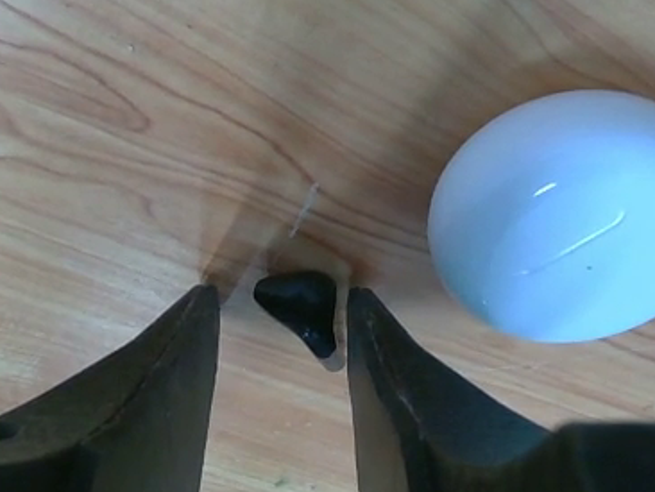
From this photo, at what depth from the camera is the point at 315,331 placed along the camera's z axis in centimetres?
14.5

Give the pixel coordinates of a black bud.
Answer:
[301,308]

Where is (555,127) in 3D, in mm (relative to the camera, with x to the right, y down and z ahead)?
(35, -18, 107)

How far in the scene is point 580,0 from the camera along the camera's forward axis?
10.7 centimetres

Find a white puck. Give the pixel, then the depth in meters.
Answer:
(580,213), 0.110 meters

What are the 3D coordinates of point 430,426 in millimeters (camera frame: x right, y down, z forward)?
(11, 20, 79)

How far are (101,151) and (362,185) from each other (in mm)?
49

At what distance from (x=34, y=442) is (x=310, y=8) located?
0.241ft

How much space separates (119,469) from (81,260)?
8.0cm

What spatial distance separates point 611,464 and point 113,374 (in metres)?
0.08

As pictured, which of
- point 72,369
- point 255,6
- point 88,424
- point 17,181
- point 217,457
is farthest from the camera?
point 217,457

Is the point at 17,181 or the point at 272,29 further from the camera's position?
the point at 17,181

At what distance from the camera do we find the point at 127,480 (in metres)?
0.08

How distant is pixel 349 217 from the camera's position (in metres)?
0.14

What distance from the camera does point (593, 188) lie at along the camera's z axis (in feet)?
0.35

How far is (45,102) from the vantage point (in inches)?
4.69

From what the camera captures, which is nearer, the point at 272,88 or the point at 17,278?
the point at 272,88

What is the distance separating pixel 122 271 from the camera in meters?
0.15

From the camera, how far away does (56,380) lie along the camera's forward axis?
171mm
